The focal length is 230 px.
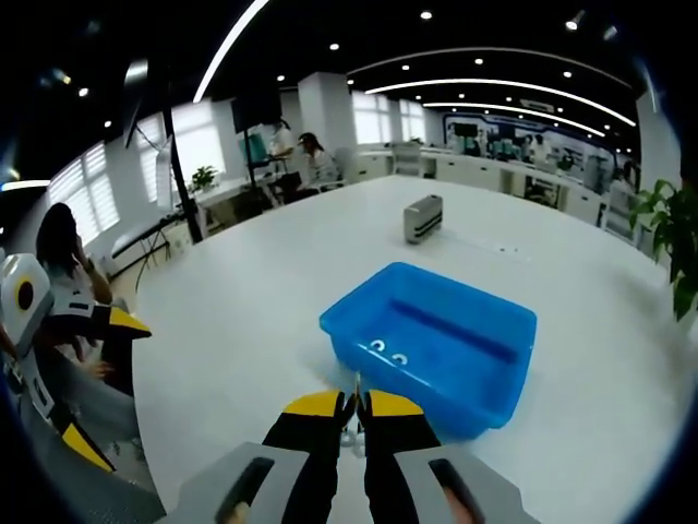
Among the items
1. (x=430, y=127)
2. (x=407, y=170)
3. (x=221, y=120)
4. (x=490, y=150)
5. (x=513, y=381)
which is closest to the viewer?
(x=513, y=381)

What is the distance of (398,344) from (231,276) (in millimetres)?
314

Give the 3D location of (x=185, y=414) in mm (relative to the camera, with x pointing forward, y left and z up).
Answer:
(158, 168, -136)

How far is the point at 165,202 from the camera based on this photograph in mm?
488

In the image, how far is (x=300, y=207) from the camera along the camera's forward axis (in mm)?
703

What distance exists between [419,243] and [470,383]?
28.3 cm

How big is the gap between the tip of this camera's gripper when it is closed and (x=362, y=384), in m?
0.071

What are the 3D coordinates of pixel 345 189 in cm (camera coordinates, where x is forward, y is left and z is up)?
(86.8, 2.6, 36.0)

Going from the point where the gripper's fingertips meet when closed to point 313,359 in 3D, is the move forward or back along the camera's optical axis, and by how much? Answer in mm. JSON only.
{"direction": "forward", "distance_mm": 94}

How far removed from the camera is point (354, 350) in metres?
0.176

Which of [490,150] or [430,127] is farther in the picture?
[430,127]

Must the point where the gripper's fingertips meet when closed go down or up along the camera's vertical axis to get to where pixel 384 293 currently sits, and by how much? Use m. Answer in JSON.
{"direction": "up", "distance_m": 0.047}

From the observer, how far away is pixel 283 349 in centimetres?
23.2

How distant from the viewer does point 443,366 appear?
7.58 inches

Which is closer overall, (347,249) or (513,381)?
(513,381)

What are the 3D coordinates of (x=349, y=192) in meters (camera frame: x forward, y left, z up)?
(0.808, 0.008, 0.321)

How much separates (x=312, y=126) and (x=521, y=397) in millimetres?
4490

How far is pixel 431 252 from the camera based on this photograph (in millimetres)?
374

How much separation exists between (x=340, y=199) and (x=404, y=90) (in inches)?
248.68

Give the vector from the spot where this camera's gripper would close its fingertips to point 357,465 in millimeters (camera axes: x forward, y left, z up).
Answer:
(3, 0, -74)

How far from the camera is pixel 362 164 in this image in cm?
323.7

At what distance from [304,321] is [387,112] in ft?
21.634

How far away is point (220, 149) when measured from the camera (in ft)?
10.472

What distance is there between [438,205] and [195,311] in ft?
1.561

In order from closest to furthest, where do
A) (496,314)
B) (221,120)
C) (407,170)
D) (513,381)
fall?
(513,381)
(496,314)
(407,170)
(221,120)

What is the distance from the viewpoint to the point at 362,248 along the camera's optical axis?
0.412 meters

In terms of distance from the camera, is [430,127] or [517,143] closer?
[517,143]
